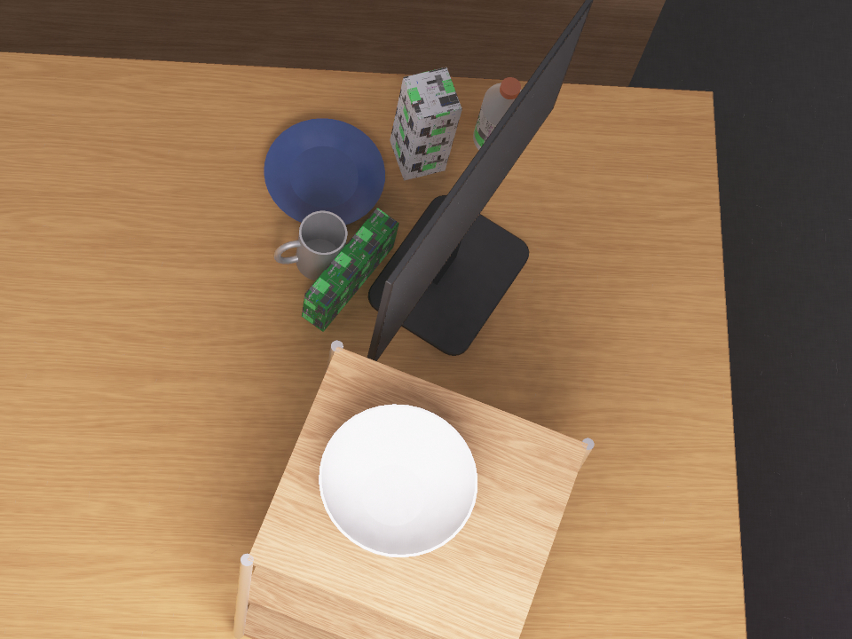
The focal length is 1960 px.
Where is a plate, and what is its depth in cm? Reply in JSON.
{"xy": [324, 170], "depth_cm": 296.0}
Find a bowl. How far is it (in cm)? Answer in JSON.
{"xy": [398, 480], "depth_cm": 238.4}
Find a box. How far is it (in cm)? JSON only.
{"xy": [425, 123], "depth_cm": 281.0}
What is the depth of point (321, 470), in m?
2.31
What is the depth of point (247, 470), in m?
2.77
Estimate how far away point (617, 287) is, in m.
2.95
